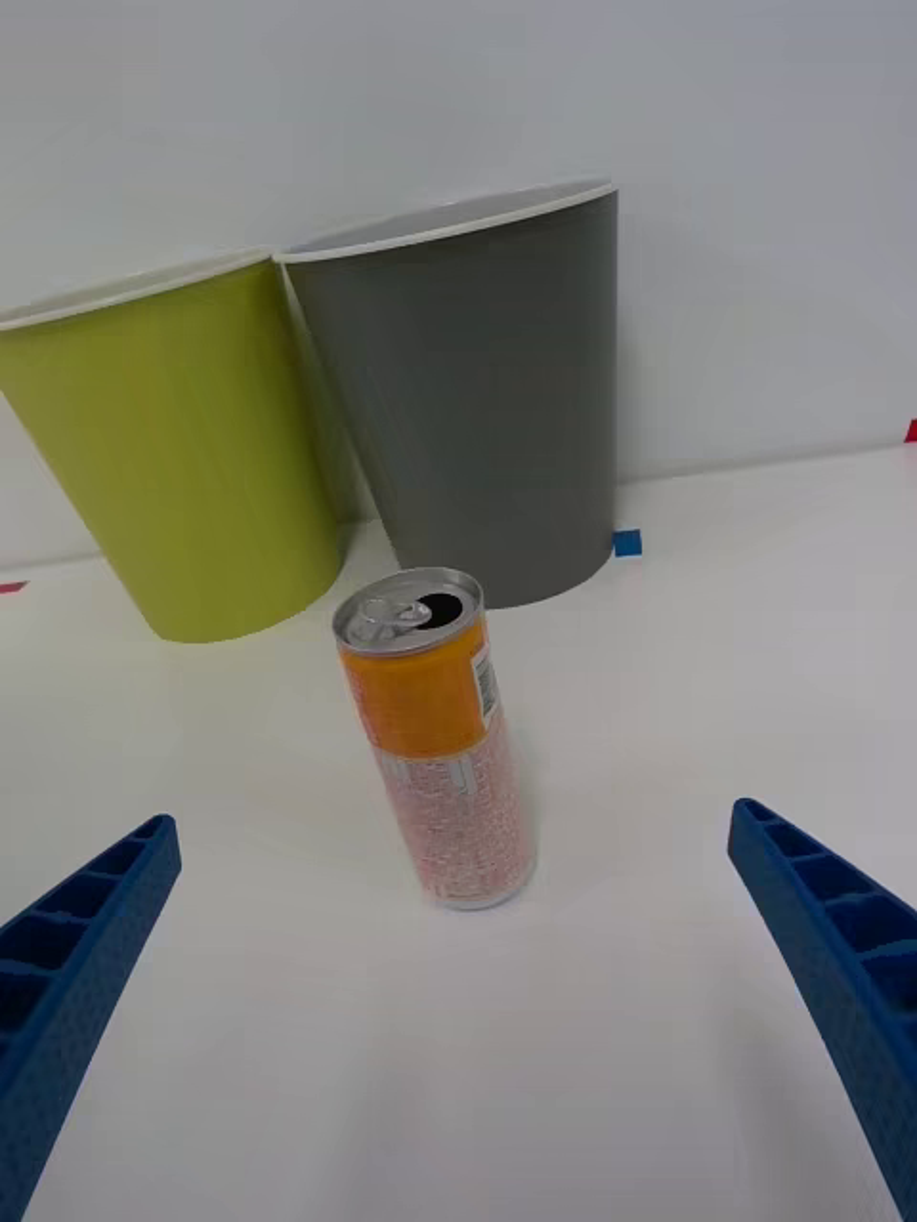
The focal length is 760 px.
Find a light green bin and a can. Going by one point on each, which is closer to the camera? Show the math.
Light green bin: at (180, 451), depth ≈ 45.2 cm
Can: at (436, 734), depth ≈ 25.1 cm
Compare the depths: 25.1 < 45.2
Answer: can
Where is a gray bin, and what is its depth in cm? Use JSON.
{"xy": [499, 392], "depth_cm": 41.1}
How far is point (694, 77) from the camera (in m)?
0.473
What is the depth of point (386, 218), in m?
0.522
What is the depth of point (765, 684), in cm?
38.3
